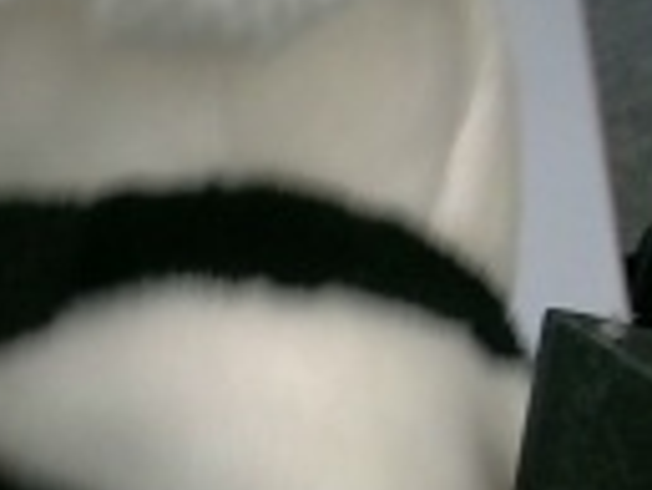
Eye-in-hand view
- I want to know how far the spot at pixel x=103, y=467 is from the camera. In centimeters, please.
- ~8.9 cm.
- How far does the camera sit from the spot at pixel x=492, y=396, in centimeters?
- ~11.3 cm.
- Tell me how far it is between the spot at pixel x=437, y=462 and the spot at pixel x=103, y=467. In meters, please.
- ~0.031 m.
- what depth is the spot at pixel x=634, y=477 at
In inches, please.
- ~3.6 in.
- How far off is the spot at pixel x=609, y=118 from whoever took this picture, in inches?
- ~46.0 in.
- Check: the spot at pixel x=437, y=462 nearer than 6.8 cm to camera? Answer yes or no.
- No.
